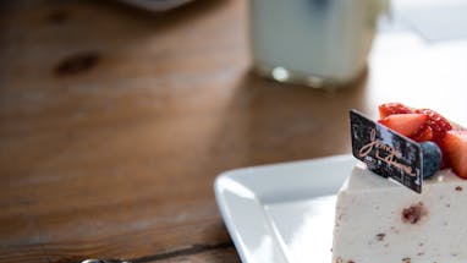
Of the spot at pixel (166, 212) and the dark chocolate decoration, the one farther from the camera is the spot at pixel (166, 212).
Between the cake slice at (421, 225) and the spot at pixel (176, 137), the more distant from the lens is the spot at pixel (176, 137).
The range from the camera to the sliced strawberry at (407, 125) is 58.5 centimetres.
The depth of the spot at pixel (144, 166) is 71.5 centimetres.
